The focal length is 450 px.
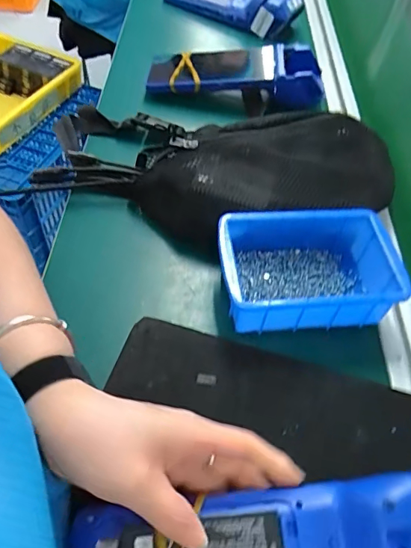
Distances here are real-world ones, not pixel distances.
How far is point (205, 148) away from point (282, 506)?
316 mm

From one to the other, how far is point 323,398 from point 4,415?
0.739ft

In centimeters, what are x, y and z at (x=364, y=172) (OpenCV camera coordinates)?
(15.3, -9.8, 43.2)

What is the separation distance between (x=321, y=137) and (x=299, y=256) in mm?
129

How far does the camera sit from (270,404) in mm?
336

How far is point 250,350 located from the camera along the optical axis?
36.5 centimetres

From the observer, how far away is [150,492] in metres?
0.235

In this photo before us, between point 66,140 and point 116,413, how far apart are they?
33.4 centimetres

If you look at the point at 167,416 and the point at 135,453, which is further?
the point at 167,416

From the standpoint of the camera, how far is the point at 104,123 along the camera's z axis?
20.43 inches

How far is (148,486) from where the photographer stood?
0.772ft

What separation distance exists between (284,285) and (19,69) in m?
0.910

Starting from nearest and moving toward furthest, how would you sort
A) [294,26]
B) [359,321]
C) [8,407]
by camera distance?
[8,407] < [359,321] < [294,26]

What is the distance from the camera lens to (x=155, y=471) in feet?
0.779

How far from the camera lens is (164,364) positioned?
0.355 meters

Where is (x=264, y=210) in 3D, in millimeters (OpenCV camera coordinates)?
(52, -56, 399)

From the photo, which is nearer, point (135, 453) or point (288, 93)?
point (135, 453)

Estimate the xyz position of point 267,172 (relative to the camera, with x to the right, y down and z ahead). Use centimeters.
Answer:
(5.8, -9.4, 41.6)

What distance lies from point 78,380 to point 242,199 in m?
0.226

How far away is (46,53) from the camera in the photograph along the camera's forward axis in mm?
1038

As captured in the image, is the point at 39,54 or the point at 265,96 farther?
the point at 39,54

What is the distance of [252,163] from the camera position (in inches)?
16.59

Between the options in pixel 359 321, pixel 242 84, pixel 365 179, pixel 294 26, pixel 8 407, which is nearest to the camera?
pixel 8 407
